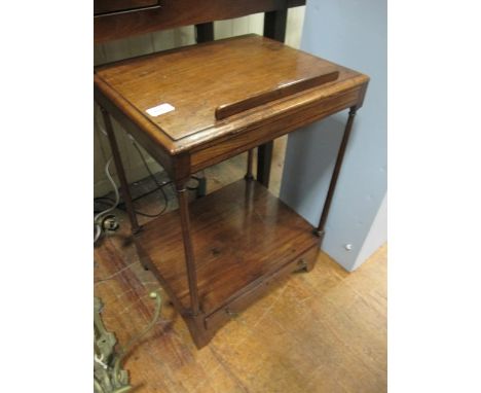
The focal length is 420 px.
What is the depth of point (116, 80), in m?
0.862
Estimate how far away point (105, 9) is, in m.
0.898
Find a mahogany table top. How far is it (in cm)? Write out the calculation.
Pixel: (218, 88)
Edge pixels: (103, 95), (366, 76)
Apparent size = √((366 − 103)² + (95 − 76)²) = 264 px
Actual size ≈ 54.0 cm
Depth = focal length × actual size / apparent size = 420 × 54.0 / 264 = 85.9 cm
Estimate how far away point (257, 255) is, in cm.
119.5
